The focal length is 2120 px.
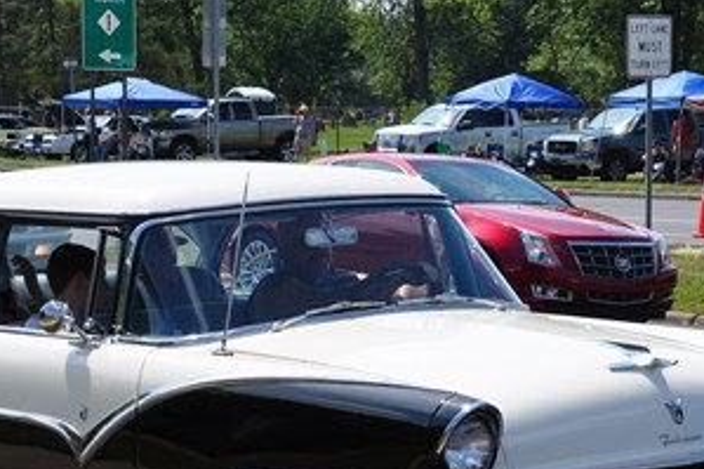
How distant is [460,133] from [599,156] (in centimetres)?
418

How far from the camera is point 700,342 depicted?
7.39 metres

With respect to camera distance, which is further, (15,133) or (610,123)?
(15,133)

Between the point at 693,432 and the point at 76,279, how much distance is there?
233 cm

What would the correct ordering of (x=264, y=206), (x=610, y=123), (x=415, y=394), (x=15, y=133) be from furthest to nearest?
(x=15, y=133)
(x=610, y=123)
(x=264, y=206)
(x=415, y=394)

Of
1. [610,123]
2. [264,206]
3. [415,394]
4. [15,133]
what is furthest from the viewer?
[15,133]

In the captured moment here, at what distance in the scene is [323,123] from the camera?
79.8m

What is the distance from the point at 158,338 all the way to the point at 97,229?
1.77 ft

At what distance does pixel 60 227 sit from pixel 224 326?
902 millimetres

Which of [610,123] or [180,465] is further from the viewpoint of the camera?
[610,123]

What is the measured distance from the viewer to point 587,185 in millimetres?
49276

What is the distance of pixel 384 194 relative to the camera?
7890 mm

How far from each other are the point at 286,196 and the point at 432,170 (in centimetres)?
1092

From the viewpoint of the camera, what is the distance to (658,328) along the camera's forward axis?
7.75m

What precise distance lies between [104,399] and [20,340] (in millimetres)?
634

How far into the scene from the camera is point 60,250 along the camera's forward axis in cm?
769

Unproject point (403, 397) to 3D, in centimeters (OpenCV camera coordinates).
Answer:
(15, 48, 626)

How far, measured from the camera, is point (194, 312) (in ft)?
23.6

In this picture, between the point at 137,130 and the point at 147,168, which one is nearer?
the point at 147,168

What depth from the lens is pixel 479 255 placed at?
807cm

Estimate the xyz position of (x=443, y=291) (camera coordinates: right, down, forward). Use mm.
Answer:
(337, 208, 7805)

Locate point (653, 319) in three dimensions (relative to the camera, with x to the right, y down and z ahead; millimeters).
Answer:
(2705, 762, 19111)

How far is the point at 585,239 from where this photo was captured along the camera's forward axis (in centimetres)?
1741
